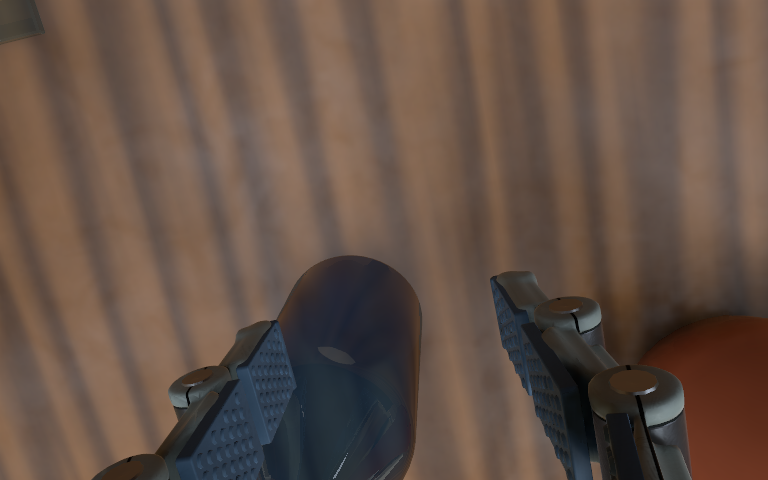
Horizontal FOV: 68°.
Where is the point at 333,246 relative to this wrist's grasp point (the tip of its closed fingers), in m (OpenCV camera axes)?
(-0.028, -0.031, 0.130)

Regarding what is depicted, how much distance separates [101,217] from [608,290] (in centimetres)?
26.5

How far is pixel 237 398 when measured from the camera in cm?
14.2

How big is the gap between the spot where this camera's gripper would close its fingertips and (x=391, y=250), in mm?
133

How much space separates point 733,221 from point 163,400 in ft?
1.035

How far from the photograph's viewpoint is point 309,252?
298 mm

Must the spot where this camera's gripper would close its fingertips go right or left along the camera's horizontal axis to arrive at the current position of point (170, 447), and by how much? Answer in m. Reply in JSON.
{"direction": "left", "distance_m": 0.047}

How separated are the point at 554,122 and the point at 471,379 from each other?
14.1 cm

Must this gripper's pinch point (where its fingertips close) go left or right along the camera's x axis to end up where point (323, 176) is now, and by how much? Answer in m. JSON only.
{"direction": "left", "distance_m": 0.032}

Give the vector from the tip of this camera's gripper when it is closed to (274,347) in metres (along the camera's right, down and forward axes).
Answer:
(-0.035, -0.002, 0.010)

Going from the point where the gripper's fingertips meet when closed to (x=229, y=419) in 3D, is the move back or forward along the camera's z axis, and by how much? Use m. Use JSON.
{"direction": "back", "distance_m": 0.032}

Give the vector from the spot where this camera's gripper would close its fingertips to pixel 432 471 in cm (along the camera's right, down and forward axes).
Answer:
(2.6, 9.7, 15.9)

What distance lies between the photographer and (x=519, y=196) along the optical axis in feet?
0.945

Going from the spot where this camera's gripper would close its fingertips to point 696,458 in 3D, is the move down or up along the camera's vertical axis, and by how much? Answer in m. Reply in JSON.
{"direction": "down", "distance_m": 0.053}

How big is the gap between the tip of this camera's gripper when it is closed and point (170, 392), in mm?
60

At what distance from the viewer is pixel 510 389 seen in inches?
12.31

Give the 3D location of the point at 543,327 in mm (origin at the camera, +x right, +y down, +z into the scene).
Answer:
(39, 21, 140)

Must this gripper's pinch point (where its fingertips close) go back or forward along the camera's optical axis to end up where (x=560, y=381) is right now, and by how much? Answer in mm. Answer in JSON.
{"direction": "back", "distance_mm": 55}

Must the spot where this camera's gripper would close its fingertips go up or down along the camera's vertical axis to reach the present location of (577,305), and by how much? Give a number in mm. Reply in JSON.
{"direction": "up", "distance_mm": 19}

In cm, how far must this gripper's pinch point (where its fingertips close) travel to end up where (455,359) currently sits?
15.0
